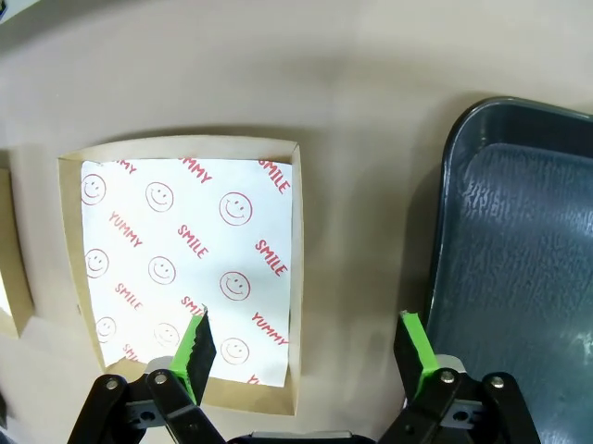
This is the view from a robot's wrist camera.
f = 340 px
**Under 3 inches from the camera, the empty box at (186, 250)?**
No

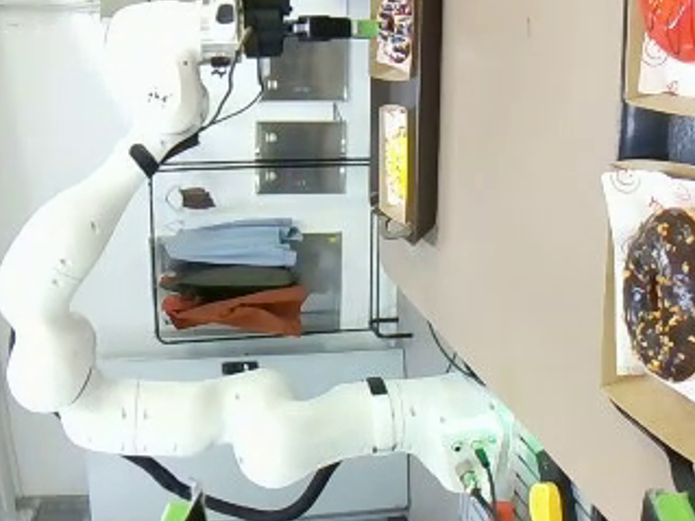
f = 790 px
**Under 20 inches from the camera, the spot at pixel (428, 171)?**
No

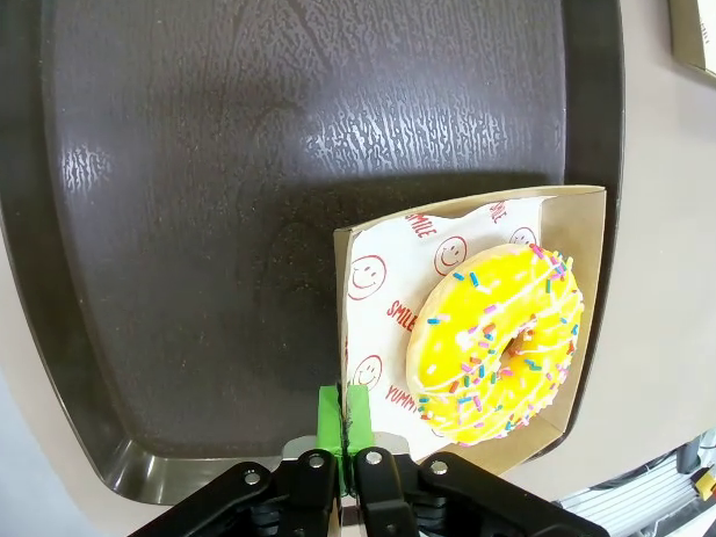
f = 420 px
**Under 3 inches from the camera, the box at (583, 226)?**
No

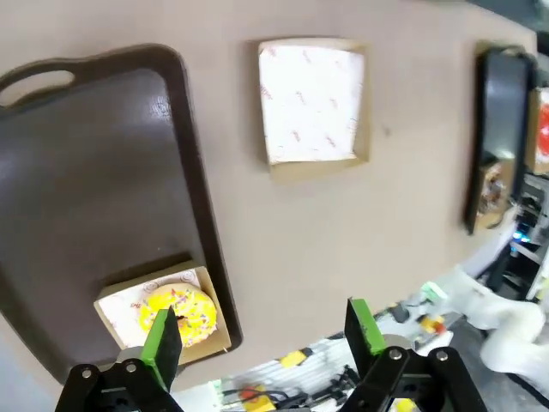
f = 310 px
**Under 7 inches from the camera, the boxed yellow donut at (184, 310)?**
No

